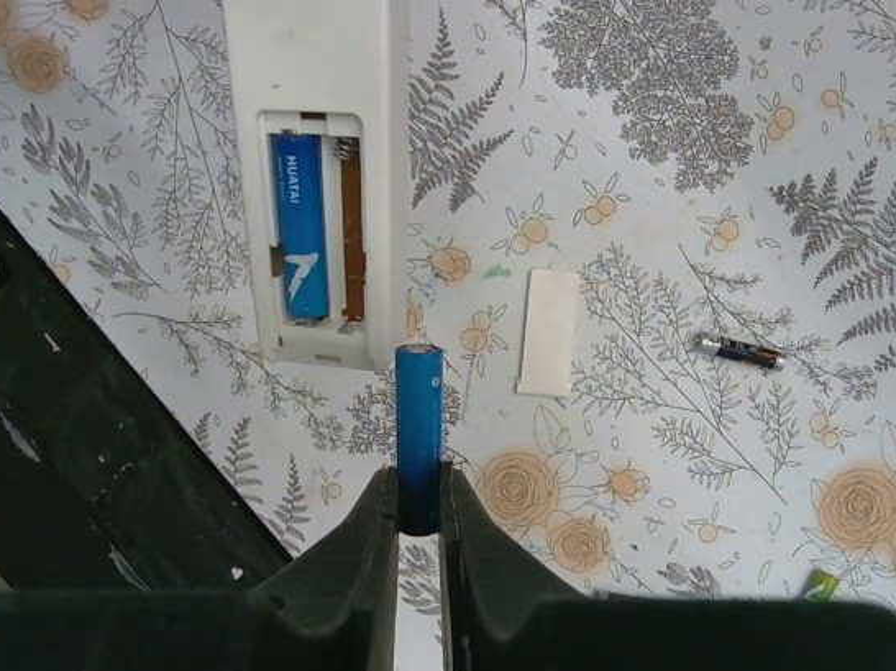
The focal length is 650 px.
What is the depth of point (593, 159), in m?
0.313
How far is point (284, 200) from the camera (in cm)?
14.4
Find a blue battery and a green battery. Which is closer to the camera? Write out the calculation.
Blue battery: at (297, 151), depth ≈ 13.9 cm
Green battery: at (822, 586), depth ≈ 31.1 cm
Depths: 13.9 < 31.1
Closer to the camera: blue battery
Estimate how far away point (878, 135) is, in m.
0.309
